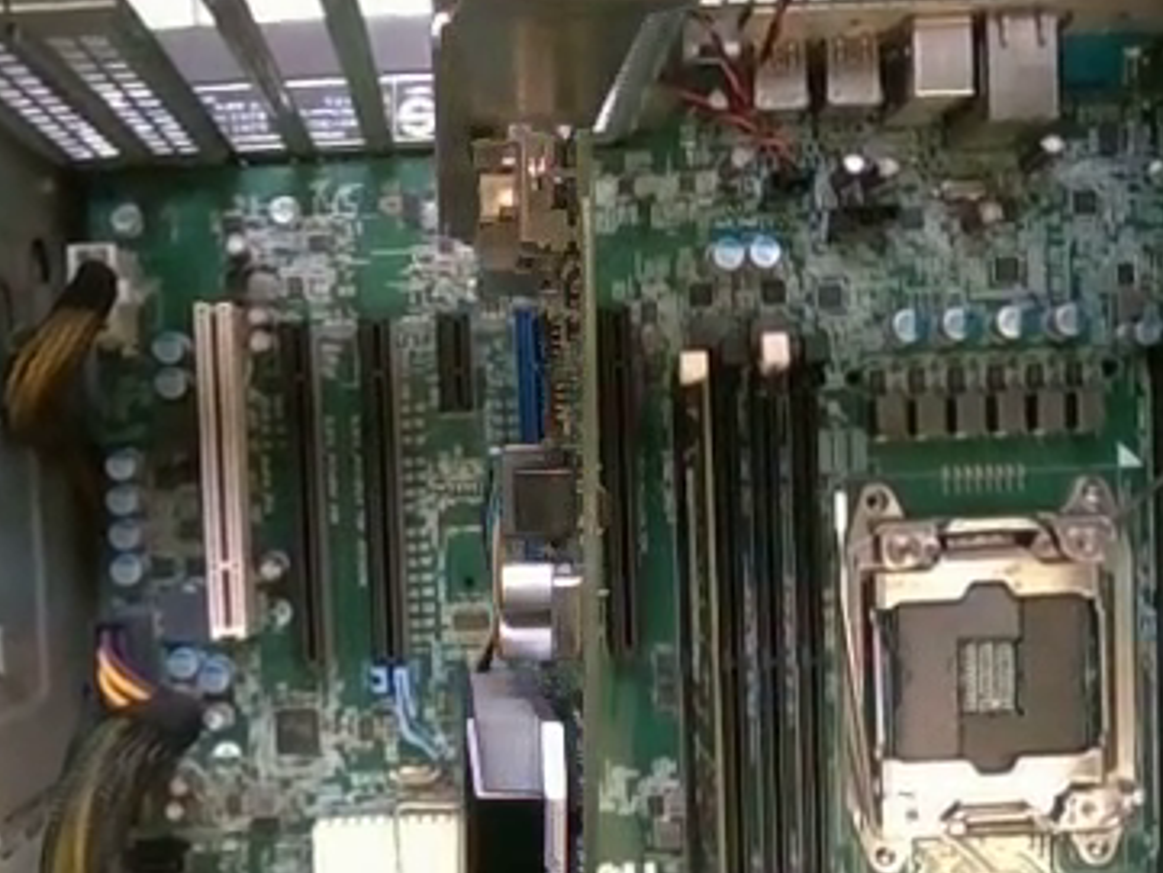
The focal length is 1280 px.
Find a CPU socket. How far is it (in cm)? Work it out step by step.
Pixel: (990, 626)
Edge pixels: (986, 517), (994, 829)
Apparent size = sqrt((994 - 986)^2 + (829 - 517)^2) = 312 px
Real size: about 8.2 cm
Distance = focal length * real size / apparent size = 1280 * 8.2 / 312 = 33.6 cm
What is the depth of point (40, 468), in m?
0.310
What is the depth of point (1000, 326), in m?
0.322
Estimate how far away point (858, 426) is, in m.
0.330
